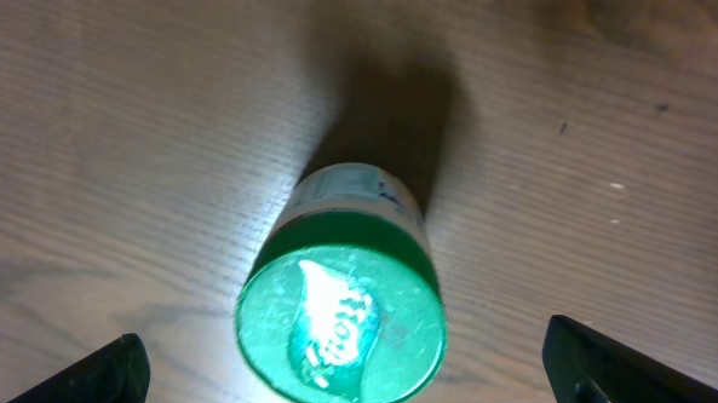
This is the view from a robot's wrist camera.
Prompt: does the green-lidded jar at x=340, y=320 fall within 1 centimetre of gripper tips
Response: No.

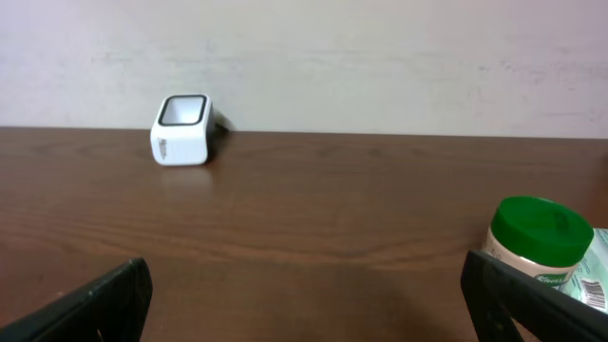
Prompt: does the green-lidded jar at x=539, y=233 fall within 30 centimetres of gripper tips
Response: Yes.

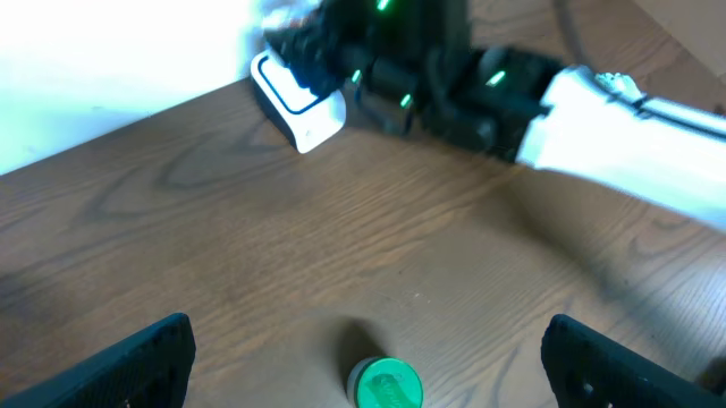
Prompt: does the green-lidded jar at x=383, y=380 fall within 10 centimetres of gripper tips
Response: No.

